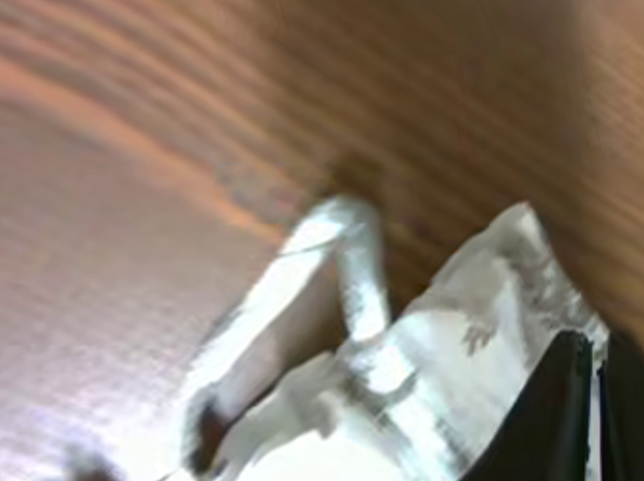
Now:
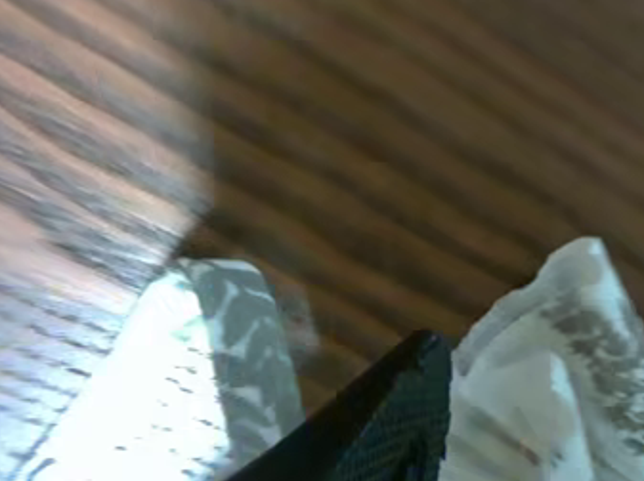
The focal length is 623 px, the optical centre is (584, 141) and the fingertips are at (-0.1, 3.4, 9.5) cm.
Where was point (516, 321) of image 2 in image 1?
[478, 252]
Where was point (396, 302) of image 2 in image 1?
[408, 241]
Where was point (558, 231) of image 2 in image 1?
[500, 200]
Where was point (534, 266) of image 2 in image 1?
[485, 220]
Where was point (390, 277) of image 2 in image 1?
[405, 226]
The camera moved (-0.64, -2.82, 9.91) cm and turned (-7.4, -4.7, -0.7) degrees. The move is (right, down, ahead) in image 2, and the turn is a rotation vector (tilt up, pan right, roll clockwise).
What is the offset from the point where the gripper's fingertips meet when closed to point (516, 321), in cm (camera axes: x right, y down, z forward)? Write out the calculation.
Match in image 1: (478, 252)
Lens distortion: small
With the camera's turn undone = (478, 252) rotated by (7.4, 4.7, 0.7) degrees = (530, 169)
Parallax in y = 169 - 321 = -152 px
Pixels from centre = 169 - 141 = 28 px
Depth = (focal length × move down - pixels from centre × move ahead) / parallax = (623 × (-2.82) - 28 × 9.91) / (-152) = (-1756.86 - 277.48) / (-152) = -2034.34 / (-152) = 13.4 cm
Right of the camera = (x - centre x) × depth / focal length = (516 - 584) × 13.4 / 623 = -1.5 cm
Down from the camera = (y - centre y) × depth / focal length = (321 - 141) × 13.4 / 623 = 3.9 cm
From the fingertips = (right, down, depth) - fingertips = (-1.5, 3.9, 13.4) - (-0.1, 3.4, 9.5) = (-1.4, 0.5, 3.9) cm
Is that point where the fingertips would close? no
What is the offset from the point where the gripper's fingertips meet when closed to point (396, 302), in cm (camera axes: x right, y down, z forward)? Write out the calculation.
Match in image 1: (408, 241)
Lens distortion: small
With the camera's turn undone = (408, 241) rotated by (7.4, 4.7, 0.7) degrees = (463, 157)
Parallax in y = 157 - 302 = -145 px
Pixels from centre = 157 - 141 = 16 px
Depth = (focal length × move down - pixels from centre × move ahead) / parallax = (623 × (-2.82) - 16 × 9.91) / (-145) = (-1756.86 - 158.56) / (-145) = -1915.42 / (-145) = 13.2 cm
Right of the camera = (x - centre x) × depth / focal length = (396 - 584) × 13.2 / 623 = -4.0 cm
Down from the camera = (y - centre y) × depth / focal length = (302 - 141) × 13.2 / 623 = 3.4 cm
From the fingertips = (right, down, depth) - fingertips = (-4.0, 3.4, 13.2) - (-0.1, 3.4, 9.5) = (-3.9, 0.0, 3.7) cm
Is that point where the fingertips would close? no
